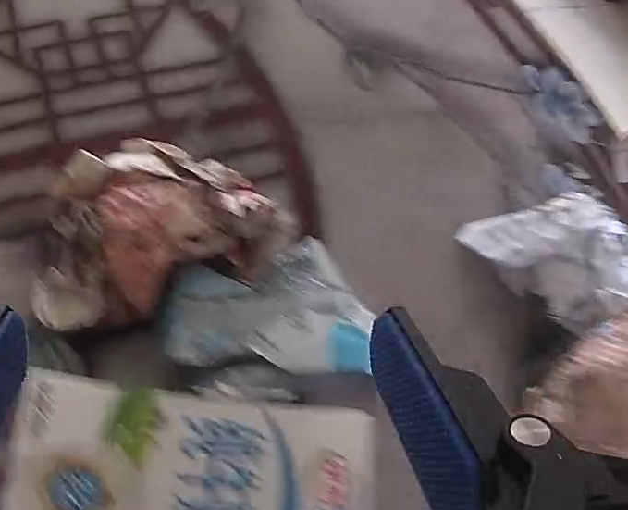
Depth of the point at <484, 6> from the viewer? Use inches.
14.8
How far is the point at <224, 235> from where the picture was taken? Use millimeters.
190
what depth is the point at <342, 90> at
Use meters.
0.297
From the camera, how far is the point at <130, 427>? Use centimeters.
15.9
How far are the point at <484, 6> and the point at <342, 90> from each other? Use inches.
6.4
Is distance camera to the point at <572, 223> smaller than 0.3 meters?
yep
